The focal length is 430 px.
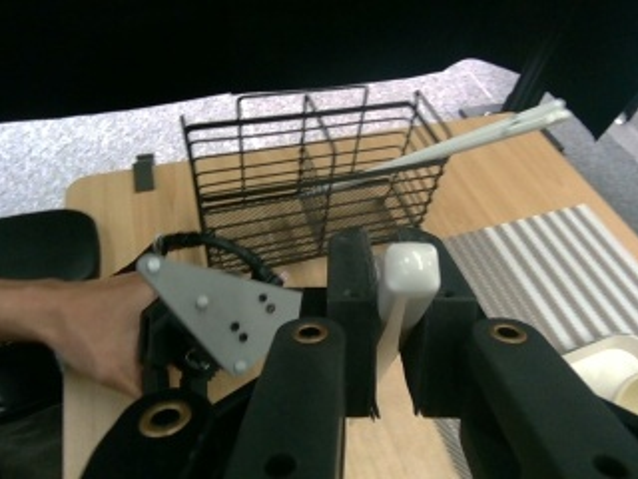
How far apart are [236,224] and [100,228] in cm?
13.7

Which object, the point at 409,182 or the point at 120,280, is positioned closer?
the point at 120,280

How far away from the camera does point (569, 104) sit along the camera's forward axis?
1385 mm

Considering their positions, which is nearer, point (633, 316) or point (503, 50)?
point (633, 316)

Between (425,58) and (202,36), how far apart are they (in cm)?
71.7

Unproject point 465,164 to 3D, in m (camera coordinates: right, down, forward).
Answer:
(0.185, -0.094, 0.536)

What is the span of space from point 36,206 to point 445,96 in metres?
1.485

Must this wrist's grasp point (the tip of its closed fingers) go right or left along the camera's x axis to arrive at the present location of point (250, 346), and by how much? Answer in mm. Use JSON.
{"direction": "left", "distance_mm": 49}

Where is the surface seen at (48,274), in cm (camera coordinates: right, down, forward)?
(-23.1, 3.0, 38.2)

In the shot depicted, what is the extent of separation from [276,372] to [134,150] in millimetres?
1520

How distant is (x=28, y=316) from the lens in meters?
0.275

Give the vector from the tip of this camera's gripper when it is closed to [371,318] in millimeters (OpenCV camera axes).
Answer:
(-5, 6, -33)

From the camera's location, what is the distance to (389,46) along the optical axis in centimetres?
133.4

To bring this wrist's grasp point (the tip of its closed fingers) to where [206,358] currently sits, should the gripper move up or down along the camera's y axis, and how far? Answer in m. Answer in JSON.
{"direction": "down", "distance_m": 0.058}

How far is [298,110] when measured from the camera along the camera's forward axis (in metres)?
1.612

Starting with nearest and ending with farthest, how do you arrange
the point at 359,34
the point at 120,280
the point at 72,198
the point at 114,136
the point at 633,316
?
the point at 120,280, the point at 633,316, the point at 72,198, the point at 359,34, the point at 114,136

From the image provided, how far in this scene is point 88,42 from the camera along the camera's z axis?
1072 millimetres

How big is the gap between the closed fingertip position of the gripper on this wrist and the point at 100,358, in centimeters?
22.3

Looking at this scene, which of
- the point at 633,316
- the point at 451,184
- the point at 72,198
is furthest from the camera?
the point at 451,184

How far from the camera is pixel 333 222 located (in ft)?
1.509

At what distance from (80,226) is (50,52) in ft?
2.925

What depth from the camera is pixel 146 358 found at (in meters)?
0.250

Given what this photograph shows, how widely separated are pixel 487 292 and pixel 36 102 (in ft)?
4.105

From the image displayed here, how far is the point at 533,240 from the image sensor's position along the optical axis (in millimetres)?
466

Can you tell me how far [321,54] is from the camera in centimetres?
128.5

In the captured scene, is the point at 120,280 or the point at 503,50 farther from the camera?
the point at 503,50

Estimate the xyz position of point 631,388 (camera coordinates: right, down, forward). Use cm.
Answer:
(23.1, 11.0, 30.5)
